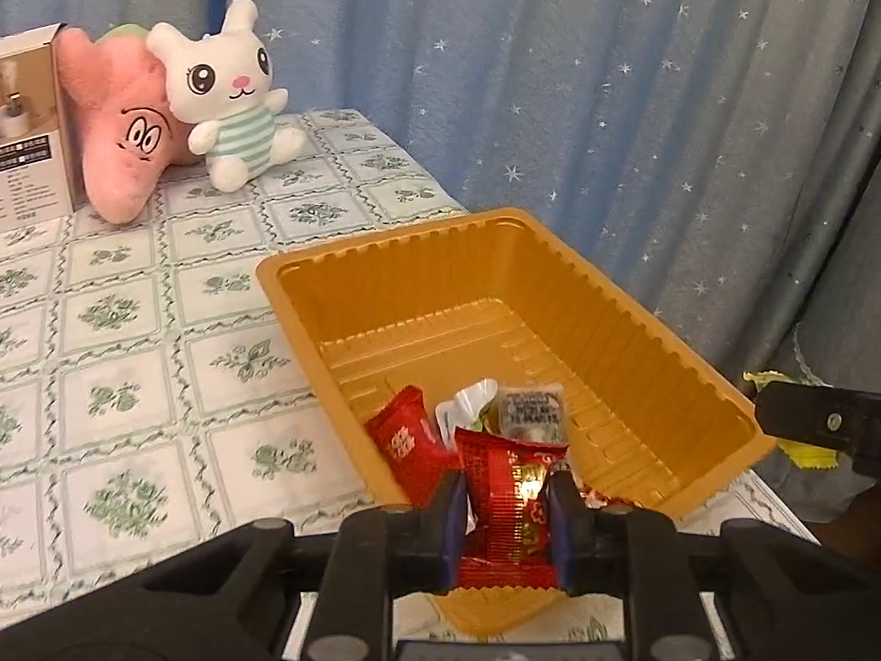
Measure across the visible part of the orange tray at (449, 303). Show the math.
True size: about 24.6 cm
Edge pixels: (293, 348), (713, 369)
Size in pixels = sqrt((713 - 293)^2 + (369 - 348)^2) = 421 px
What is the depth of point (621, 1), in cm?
80.3
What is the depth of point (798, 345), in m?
1.213
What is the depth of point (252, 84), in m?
0.498
